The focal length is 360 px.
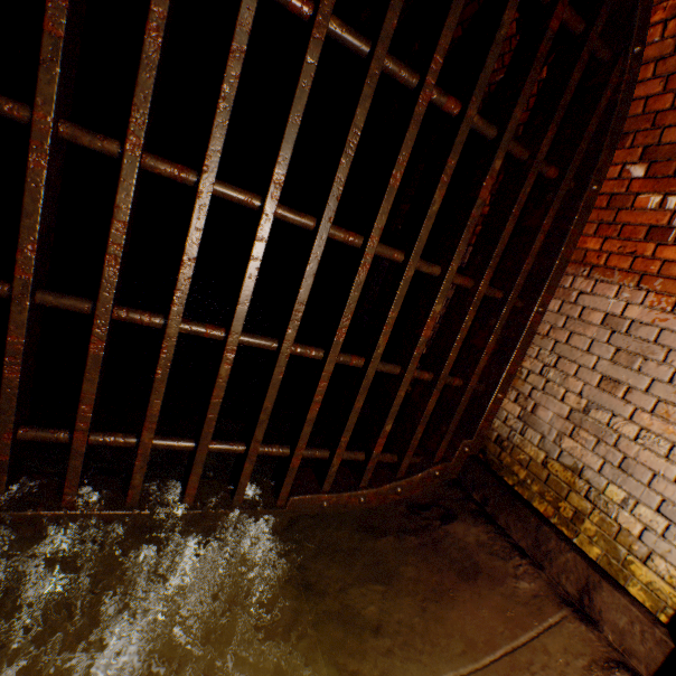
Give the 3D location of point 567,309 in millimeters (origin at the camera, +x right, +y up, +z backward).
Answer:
(1624, 199, -2520)

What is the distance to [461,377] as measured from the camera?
2784mm

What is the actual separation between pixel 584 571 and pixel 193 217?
9.31ft

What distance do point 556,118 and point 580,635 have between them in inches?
115

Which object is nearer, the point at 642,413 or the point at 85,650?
the point at 85,650

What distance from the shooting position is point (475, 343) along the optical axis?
8.99ft

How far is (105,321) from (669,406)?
293 cm

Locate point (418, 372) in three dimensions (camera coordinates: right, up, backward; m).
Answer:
(0.58, -0.25, -2.58)

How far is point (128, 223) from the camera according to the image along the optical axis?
1.59 m

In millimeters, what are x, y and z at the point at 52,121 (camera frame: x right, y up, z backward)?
(-1095, 828, -1393)

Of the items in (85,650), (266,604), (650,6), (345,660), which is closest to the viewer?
(85,650)

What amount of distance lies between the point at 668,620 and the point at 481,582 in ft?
2.88

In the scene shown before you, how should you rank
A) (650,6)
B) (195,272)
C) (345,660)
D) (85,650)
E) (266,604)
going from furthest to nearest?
(195,272) > (650,6) > (266,604) > (345,660) > (85,650)

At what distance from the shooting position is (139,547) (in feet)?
6.57

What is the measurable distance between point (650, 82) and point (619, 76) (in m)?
0.17

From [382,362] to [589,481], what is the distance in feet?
4.81

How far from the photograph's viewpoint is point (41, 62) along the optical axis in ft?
4.37

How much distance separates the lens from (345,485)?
264cm

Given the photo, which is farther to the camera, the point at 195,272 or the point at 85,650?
the point at 195,272

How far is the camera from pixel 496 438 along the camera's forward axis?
9.27 feet

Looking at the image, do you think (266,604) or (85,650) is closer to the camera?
(85,650)

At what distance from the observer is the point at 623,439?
2.08 m

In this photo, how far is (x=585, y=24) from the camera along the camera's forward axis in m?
2.12
